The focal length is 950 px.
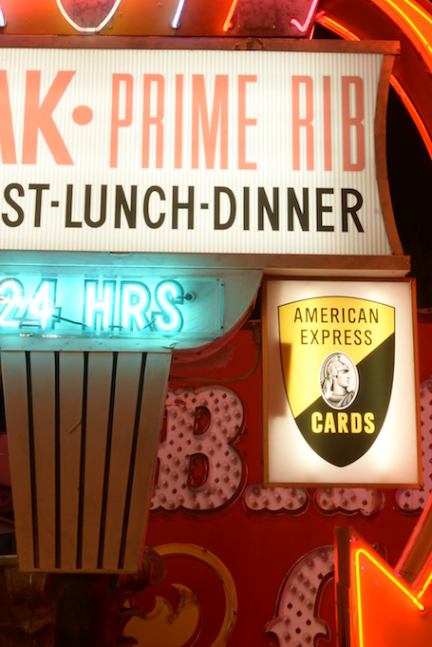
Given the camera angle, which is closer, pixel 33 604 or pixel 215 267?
pixel 215 267

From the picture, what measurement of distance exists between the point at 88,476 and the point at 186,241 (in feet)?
3.97

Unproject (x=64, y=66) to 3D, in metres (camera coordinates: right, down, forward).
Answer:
(-0.78, -1.32, 4.73)

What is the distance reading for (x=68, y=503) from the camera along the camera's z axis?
458 cm

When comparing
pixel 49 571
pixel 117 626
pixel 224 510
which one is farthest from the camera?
pixel 224 510

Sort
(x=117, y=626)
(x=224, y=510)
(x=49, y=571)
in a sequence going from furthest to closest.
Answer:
(x=224, y=510)
(x=117, y=626)
(x=49, y=571)

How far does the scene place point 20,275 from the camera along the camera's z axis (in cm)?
466

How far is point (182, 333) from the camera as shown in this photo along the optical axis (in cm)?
467

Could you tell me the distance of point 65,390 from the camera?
460 cm

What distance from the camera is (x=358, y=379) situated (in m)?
4.67

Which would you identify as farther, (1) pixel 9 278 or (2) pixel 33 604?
(2) pixel 33 604

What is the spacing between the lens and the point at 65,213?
15.1ft

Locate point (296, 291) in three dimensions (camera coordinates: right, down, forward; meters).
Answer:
(0.40, -0.17, 4.76)

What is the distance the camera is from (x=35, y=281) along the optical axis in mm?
4671

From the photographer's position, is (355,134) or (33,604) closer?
(355,134)

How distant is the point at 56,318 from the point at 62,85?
1.20 meters

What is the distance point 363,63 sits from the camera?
4.82 m

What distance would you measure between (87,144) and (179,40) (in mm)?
732

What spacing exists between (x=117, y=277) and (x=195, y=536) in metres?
4.19

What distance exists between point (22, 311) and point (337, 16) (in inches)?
96.0

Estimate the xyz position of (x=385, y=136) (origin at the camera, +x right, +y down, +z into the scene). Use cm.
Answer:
(84, -94, 469)

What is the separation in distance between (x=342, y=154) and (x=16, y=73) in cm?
172

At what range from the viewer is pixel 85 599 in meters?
4.75
